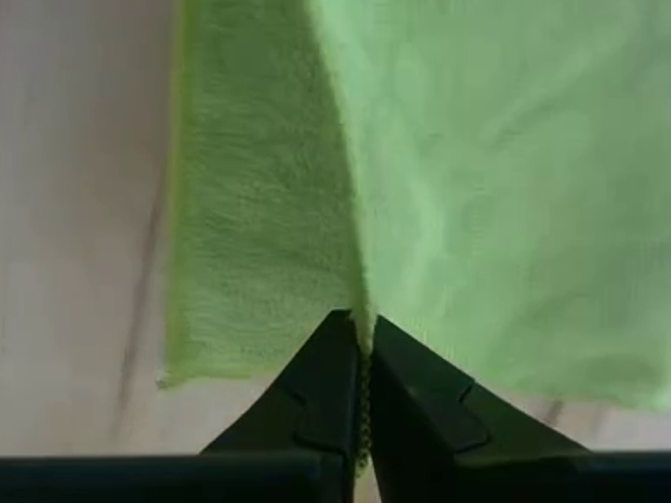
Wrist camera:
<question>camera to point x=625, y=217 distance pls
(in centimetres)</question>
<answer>16.2 cm.</answer>
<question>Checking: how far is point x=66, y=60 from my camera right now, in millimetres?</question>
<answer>125 mm.</answer>
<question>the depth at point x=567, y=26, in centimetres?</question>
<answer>14.0 cm.</answer>
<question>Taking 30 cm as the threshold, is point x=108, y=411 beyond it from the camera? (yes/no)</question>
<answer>No.</answer>
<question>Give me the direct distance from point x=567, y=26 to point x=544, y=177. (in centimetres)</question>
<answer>3.9 cm.</answer>
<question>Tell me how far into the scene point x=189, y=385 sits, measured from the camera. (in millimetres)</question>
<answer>160 mm.</answer>
